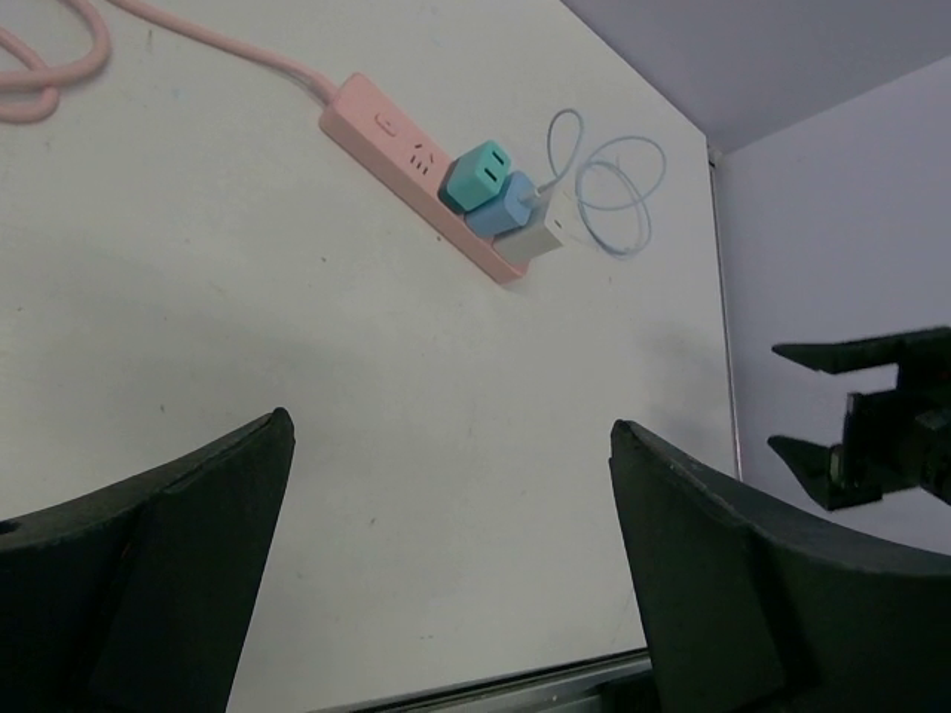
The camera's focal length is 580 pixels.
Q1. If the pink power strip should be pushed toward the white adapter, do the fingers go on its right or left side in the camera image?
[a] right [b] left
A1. b

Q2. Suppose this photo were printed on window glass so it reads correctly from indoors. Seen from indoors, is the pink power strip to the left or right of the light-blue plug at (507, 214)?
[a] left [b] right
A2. a

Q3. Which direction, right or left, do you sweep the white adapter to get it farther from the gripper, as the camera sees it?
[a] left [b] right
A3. b

